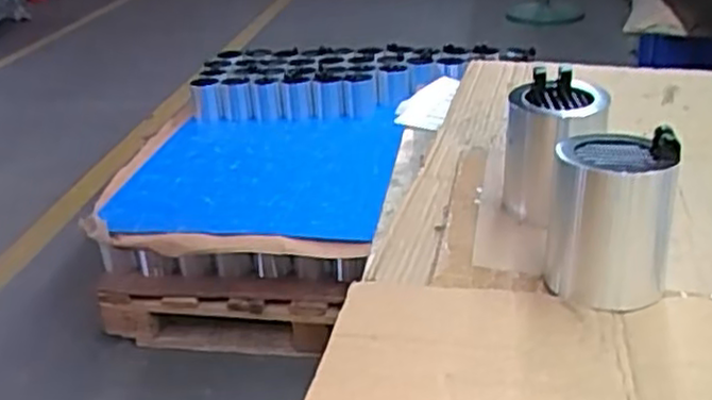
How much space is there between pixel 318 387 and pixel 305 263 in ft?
3.789

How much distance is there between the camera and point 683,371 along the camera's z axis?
495 millimetres

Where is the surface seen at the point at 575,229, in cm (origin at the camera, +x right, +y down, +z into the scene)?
(16.8, 2.2, 58.4)

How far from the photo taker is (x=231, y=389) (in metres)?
1.609

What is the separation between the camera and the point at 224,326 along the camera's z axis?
1.744 meters

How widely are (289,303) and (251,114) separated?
2.717ft

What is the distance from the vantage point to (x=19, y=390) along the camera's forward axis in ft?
5.747

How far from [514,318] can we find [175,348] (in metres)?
1.355

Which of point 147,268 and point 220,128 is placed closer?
point 147,268

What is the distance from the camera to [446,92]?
104.2 cm

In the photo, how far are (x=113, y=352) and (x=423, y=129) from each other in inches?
44.66

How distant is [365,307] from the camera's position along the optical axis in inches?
23.13

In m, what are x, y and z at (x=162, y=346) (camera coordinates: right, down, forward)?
(-0.455, 0.343, 1.784)

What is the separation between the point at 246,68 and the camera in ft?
7.770

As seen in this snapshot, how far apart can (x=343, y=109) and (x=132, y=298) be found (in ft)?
2.984

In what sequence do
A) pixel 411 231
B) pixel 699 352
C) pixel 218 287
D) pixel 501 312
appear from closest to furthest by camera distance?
1. pixel 699 352
2. pixel 501 312
3. pixel 411 231
4. pixel 218 287

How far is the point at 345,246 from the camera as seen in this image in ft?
5.288

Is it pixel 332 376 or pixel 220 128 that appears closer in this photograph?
pixel 332 376

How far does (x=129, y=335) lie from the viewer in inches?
70.33

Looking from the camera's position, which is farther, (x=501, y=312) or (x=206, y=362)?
(x=206, y=362)

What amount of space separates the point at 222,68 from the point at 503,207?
1.754m

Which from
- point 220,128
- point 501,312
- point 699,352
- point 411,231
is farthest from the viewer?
point 220,128

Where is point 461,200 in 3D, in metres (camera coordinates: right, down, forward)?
(0.103, 0.001, 0.745)
